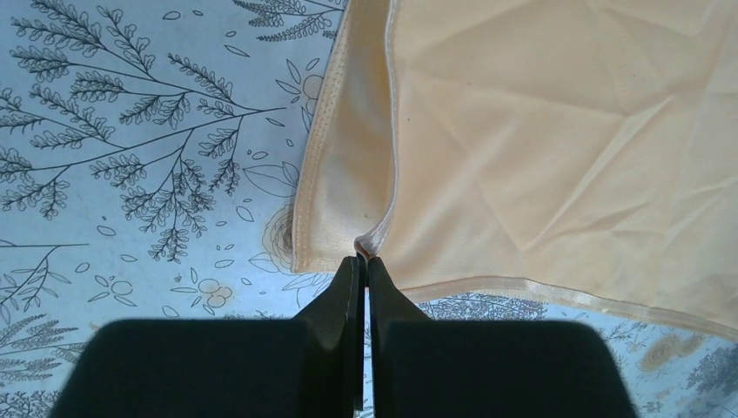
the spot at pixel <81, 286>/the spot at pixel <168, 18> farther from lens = spot at pixel <81, 286>
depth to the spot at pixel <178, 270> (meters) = 0.174
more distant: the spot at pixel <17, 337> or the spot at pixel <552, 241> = spot at pixel <552, 241>
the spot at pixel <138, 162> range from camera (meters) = 0.150
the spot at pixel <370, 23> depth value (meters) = 0.154
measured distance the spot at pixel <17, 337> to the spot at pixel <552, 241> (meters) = 0.287
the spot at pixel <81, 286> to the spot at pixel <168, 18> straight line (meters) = 0.120
